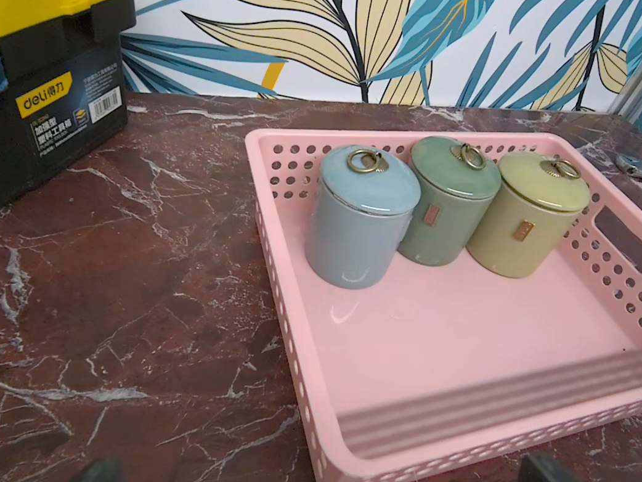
### Taking x to grow rightward, would the offset dx = x_object - x_centre for the pink basket located at (453,365) be negative or positive?
Positive

### From the camera's view, which side of the olive canister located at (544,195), right or left, is farther from the gripper?
Right

